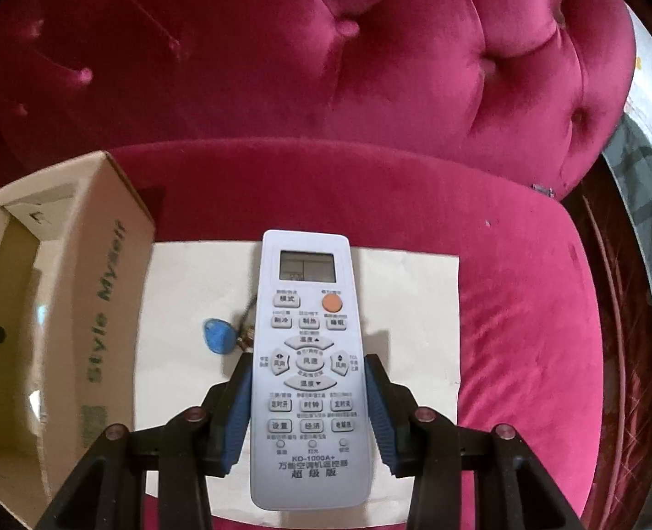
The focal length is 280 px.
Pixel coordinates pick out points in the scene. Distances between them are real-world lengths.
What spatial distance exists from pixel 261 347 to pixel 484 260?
25.6cm

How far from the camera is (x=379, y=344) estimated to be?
22.4 centimetres

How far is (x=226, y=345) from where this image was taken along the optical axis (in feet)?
0.698

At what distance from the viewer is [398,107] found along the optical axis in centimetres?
29.7

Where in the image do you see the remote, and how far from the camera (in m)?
[309, 368], 0.106 m

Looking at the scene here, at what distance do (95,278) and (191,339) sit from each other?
0.097 meters

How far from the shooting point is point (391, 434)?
0.071 m

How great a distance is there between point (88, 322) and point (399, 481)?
0.273 metres

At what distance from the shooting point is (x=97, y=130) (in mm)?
295

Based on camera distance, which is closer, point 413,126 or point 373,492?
point 373,492

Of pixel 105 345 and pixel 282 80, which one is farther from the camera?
pixel 282 80

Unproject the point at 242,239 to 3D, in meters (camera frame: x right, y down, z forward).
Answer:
(-0.078, -0.025, 0.256)

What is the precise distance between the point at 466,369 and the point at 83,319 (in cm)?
31.5

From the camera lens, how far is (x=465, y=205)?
30.0cm

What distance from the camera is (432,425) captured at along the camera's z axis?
2.69 inches

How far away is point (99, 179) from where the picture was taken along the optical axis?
0.153 meters

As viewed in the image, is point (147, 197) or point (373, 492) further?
point (147, 197)

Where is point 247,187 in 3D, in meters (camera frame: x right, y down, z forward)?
(-0.083, -0.084, 0.286)
